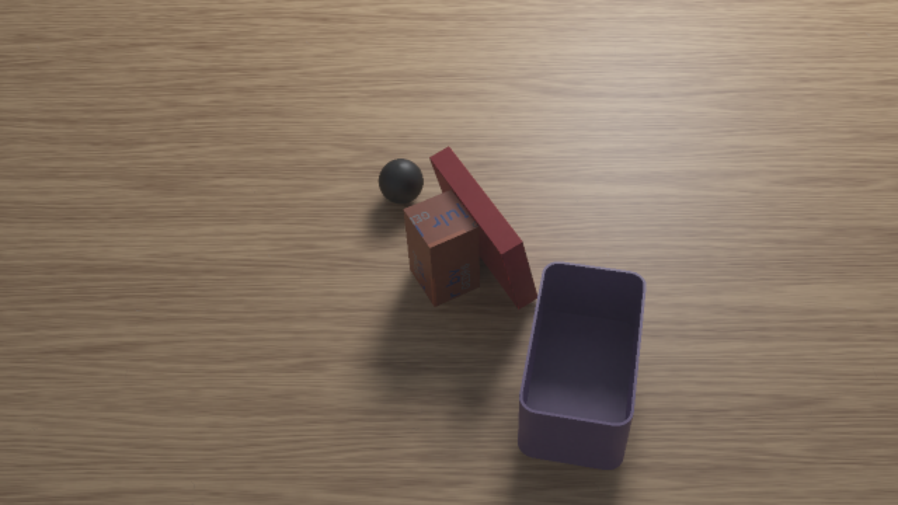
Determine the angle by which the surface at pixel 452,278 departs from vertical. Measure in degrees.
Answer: 0°
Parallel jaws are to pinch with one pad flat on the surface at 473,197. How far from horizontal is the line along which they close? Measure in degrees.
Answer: 78°
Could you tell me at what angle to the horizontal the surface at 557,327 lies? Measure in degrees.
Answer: 0°
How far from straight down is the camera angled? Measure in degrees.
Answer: 39°
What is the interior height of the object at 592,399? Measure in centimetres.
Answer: 6.2 cm
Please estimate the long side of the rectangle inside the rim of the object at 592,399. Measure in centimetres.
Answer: 12.8 cm
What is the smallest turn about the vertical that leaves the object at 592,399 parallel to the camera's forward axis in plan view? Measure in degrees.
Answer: 14°
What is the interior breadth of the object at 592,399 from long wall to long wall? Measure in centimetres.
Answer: 7.3 cm
